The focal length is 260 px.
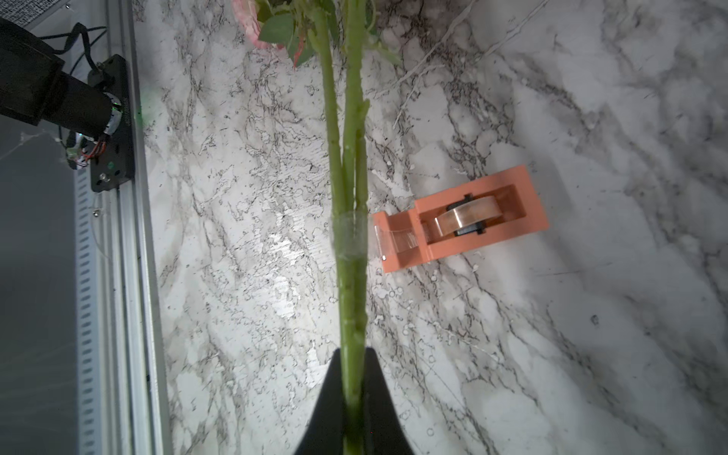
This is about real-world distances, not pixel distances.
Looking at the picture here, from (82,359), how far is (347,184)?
45.2 centimetres

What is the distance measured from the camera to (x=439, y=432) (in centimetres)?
21.5

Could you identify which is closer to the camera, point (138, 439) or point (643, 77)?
point (643, 77)

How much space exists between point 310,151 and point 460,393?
265 mm

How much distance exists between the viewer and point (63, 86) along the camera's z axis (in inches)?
12.56

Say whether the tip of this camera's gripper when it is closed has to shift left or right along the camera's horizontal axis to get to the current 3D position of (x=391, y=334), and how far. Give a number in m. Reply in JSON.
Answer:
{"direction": "right", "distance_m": 0.033}

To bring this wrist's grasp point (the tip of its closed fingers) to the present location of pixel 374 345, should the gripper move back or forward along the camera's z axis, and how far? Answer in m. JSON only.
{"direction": "forward", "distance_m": 0.144}

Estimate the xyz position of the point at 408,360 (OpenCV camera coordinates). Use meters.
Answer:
(0.048, 0.118, 0.230)

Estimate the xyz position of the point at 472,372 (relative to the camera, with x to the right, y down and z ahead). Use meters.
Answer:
(0.100, 0.120, 0.215)

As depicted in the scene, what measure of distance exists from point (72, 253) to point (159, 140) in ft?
0.653

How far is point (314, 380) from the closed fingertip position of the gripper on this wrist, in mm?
185

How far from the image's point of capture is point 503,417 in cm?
20.5

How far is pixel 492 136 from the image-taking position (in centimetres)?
24.3

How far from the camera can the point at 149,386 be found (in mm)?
297

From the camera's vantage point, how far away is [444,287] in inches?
9.13

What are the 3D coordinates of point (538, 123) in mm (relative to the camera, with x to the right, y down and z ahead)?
(169, -84, 234)

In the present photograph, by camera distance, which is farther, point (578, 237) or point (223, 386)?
point (223, 386)

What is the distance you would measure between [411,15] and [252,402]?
0.427 meters

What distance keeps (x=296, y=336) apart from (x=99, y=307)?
287 millimetres

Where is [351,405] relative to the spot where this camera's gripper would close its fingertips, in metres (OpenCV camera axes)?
(-0.002, -0.001, -0.023)

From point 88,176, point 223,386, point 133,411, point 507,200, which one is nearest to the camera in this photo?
point 507,200

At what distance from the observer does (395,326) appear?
23.7 centimetres

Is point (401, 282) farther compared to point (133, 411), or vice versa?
point (133, 411)

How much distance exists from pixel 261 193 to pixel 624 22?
1.265 feet

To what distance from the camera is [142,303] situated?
318 millimetres

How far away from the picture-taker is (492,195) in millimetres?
181

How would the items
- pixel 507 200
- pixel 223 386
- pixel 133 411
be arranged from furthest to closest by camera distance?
1. pixel 133 411
2. pixel 223 386
3. pixel 507 200
